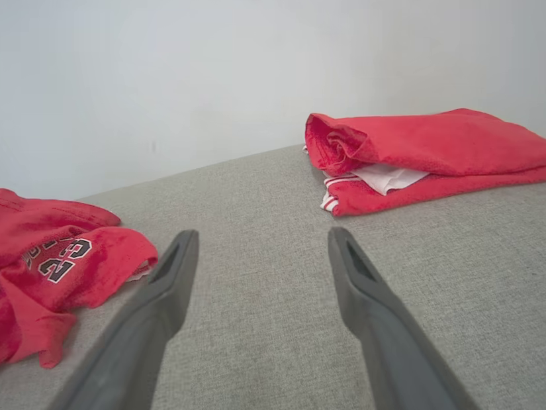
Estimate the distance from the camera to the surface at (69, 240). Report lengths in cm.
24.1

Say whether the surface at (271, 98) is located less than 30 centimeters from the camera that shot this.
nope

Is the camera closer to the surface at (462, 153) than to the surface at (227, 107)?
yep

the depth at the surface at (484, 169), in cm?
26.8

How far away from the viewer does the surface at (480, 45) sit, in cm?
55.2

Give the 3D distance separating the surface at (69, 240) and the surface at (492, 50). Report lengths in cm.
68.9

Estimate the true distance between the surface at (271, 98) and the surface at (462, 153). Report lengths in cm.
35.3

Estimate, in the real 3D scene, the distance from the surface at (484, 169) to the surface at (480, 45). Report lengths in cm.
41.8

